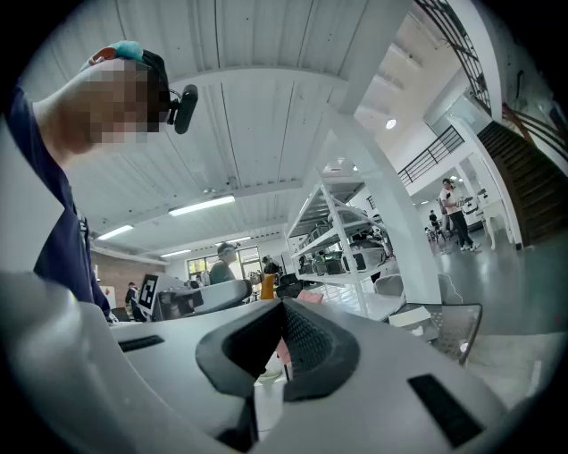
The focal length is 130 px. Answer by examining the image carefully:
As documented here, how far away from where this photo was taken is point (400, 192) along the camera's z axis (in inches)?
32.91

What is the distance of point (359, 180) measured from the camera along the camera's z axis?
1.162 meters

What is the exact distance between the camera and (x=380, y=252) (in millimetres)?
1054

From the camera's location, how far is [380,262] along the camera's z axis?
1.038 m

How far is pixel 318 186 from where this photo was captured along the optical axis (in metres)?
1.142
